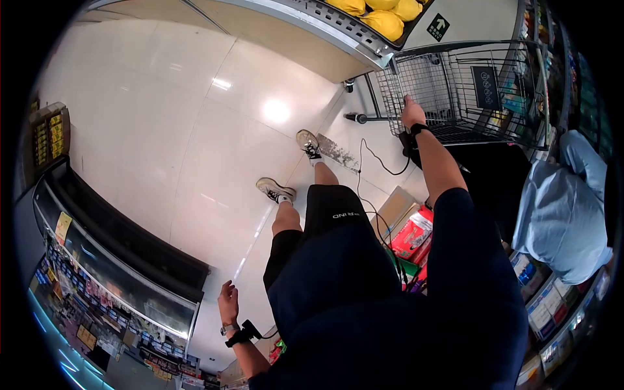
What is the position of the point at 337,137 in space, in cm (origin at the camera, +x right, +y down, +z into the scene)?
(13.1, -42.7, 124.6)

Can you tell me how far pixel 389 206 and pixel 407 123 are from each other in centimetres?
108.3

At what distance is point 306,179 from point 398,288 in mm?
1026

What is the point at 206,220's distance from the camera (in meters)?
1.488

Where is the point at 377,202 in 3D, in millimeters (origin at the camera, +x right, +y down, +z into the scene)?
(474, -7, 1520)

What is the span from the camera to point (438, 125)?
808mm

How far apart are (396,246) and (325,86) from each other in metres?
1.125

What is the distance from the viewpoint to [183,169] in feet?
4.091

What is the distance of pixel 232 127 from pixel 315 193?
874 mm

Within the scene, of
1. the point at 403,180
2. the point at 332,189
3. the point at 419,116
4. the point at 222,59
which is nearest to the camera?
the point at 419,116

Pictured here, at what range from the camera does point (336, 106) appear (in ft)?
3.717

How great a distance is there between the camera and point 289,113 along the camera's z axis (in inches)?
45.57

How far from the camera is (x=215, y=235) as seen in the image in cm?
155.9

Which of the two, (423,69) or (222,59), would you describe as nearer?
(423,69)

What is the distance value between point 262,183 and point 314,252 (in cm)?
94.1

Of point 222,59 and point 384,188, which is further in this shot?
point 384,188

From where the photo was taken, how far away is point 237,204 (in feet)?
4.727

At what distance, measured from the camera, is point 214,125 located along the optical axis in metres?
1.141

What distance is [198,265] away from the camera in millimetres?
1572

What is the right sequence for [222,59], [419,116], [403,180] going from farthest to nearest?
[403,180]
[222,59]
[419,116]

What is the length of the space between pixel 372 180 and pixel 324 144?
0.457 m

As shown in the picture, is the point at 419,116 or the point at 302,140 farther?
the point at 302,140

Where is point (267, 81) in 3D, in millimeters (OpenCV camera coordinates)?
(-310, -760, 1053)
